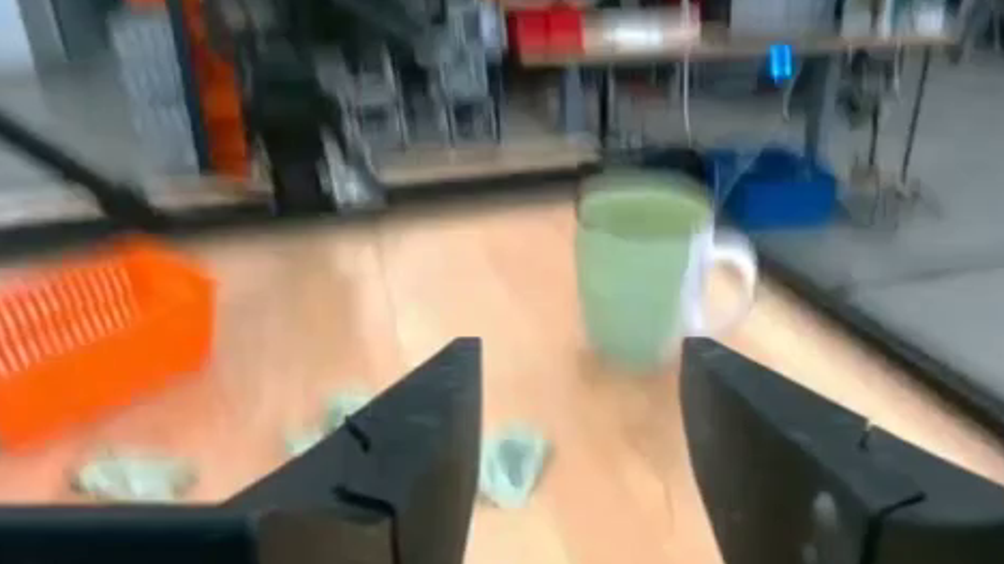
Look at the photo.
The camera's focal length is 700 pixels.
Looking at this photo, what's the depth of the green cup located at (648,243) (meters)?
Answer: About 0.407 meters.
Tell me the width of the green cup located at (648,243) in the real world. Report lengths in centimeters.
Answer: roughly 10.8 centimeters
